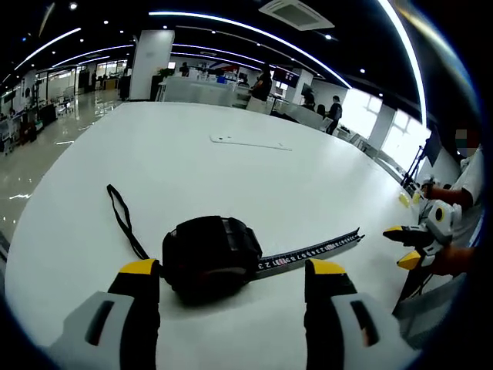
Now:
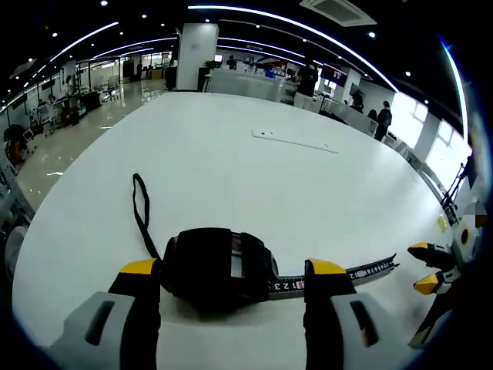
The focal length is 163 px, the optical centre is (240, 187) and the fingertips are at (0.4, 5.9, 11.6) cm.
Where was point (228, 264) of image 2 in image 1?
[226, 242]
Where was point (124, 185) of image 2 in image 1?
[99, 197]
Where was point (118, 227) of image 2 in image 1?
[102, 237]
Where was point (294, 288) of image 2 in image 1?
[275, 265]
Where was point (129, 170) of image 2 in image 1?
[102, 182]
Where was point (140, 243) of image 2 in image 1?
[127, 249]
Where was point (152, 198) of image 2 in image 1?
[130, 207]
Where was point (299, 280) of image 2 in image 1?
[277, 259]
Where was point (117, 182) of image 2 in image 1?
[92, 194]
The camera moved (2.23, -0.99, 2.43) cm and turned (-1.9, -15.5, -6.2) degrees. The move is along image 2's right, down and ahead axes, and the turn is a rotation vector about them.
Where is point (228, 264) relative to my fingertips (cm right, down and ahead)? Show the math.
In image 1: (226, 242)
Lens distortion: small
Without the rotation = (226, 242) rotated by (1.9, 15.5, 6.2) degrees = (265, 237)
Disparity in x = 265 − 228 = 37 px
Pixels from centre = 265 − 240 = 25 px
Depth = (focal length × move right − pixels from centre × move ahead) / disparity = (163 × 2.23 − 25 × 2.43) / 37 = (363.49 − 60.75) / 37 = 302.74 / 37 = 8.2 cm
Right of the camera ≈ -0.6 cm
Down from the camera ≈ 4.2 cm
From the fingertips = (right, down, depth) − fingertips = (-0.6, 4.2, 8.2) − (0.4, 5.9, 11.6) = (-1.0, -1.7, -3.4) cm
Between the fingers? maybe
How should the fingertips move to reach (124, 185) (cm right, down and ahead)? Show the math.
In image 1: (99, 197)
Lens distortion: too large to triangulate
Depth by eye ≈ 21.5 cm
Right of the camera ≈ -18.7 cm
Down from the camera ≈ -0.4 cm
From the fingertips = (right, down, depth) − fingertips = (-18.7, -0.4, 21.5) − (0.4, 5.9, 11.6) = (-19.1, -6.3, 9.9) cm
Between the fingers? no
